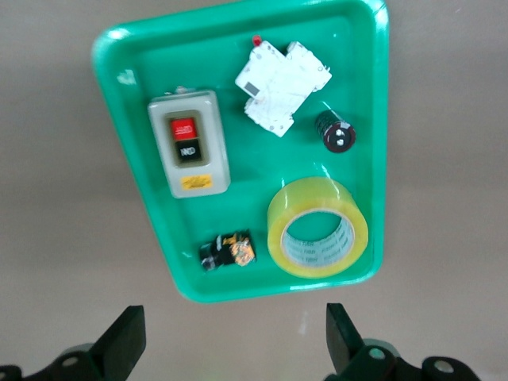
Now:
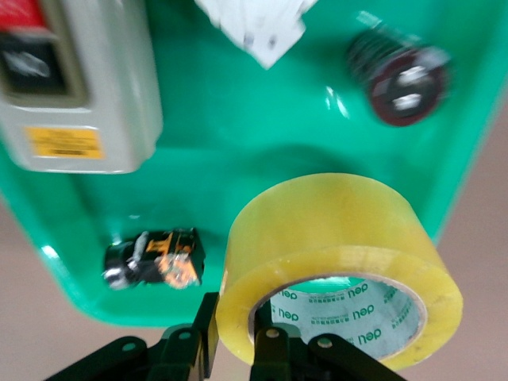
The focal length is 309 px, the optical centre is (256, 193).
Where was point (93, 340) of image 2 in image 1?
[179, 332]
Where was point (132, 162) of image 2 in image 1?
[224, 186]
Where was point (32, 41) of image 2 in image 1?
[190, 141]
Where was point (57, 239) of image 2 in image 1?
[174, 245]
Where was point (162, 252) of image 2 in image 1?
[232, 243]
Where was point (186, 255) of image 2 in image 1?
[247, 241]
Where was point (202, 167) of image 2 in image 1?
[250, 191]
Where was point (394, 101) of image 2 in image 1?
[335, 142]
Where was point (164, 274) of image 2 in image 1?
[235, 257]
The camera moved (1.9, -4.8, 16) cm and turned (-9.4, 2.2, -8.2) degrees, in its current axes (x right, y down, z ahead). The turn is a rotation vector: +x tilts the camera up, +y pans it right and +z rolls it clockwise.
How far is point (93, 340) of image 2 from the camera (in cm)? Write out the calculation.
Same point in image 1: (179, 332)
Lens distortion: small
Corrected for the turn = (179, 332) rotated by (9.4, -2.2, 8.2) degrees = (156, 264)
Parallax in y = 264 - 340 = -76 px
Pixels from centre = 264 - 193 = 71 px
Depth = (focal length × move down - pixels from centre × move ahead) / parallax = (309 × (-4.8) - 71 × 16) / (-76) = (-1483.2 - 1136) / (-76) = -2619.2 / (-76) = 34.5 cm
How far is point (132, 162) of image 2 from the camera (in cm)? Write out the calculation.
Same point in image 1: (224, 186)
Lens distortion: small
Corrected for the turn = (224, 186) rotated by (9.4, -2.2, 8.2) degrees = (216, 129)
Parallax in x = 216 - 132 = 84 px
Pixels from centre = 216 - 256 = -40 px
Depth = (focal length × move right - pixels from centre × move ahead) / parallax = (309 × 1.9 - (-40) × 16) / 84 = (587.1 - (-640)) / 84 = 1227.1 / 84 = 14.6 cm
